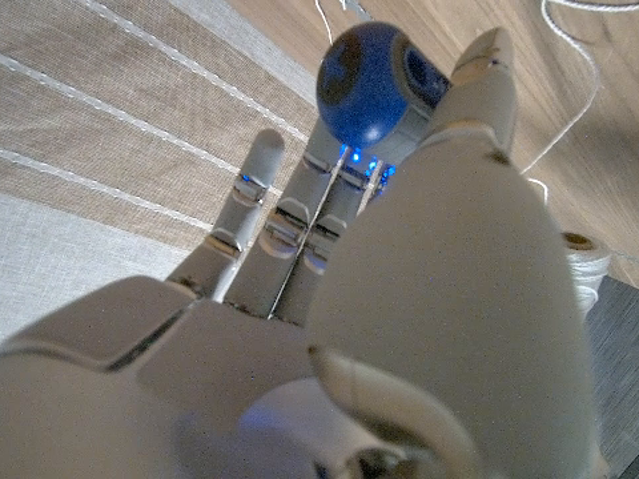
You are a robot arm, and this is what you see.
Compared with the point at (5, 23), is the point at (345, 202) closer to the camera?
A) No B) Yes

B) Yes

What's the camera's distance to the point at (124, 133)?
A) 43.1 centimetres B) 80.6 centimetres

A) 43.1 centimetres

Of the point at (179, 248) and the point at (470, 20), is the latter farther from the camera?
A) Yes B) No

B) No

